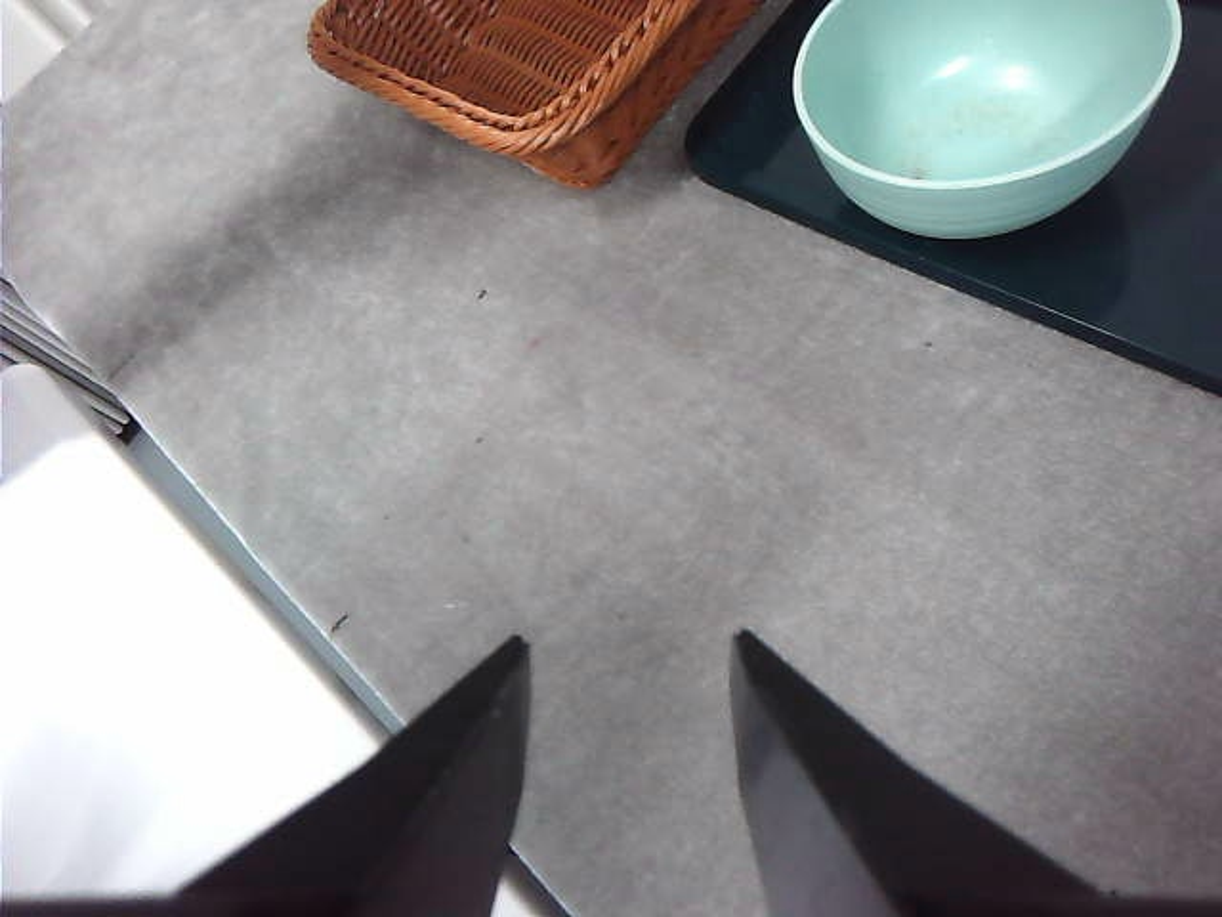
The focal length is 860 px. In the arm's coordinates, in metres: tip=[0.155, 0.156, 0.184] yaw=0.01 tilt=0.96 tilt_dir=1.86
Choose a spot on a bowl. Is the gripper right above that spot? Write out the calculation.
Bowl: pixel (984, 106)
Going straight down, the gripper lands at: (824, 821)
Gap right in the image: about 0.095 m
Gap up in the image: about 0.255 m
Image right, in the arm's axes = (cos(yaw), sin(yaw)) = (cos(0.01), sin(0.01)) = (1.000, 0.010)
Image up, in the arm's axes = (-sin(yaw), cos(yaw)) = (-0.010, 1.000)
Move = gap right * image right + gap up * image up = 0.095 * (1.000, 0.010) + 0.255 * (-0.010, 1.000) = (0.092, 0.256) m
Goal = tip + move = (0.155, 0.156) + (0.092, 0.256) = (0.247, 0.412) m
Distance to move = sqrt(0.092^2 + 0.256^2) = 0.272 m
Lined up (within 0.02 m)? 0.272 >= 0.02, so no
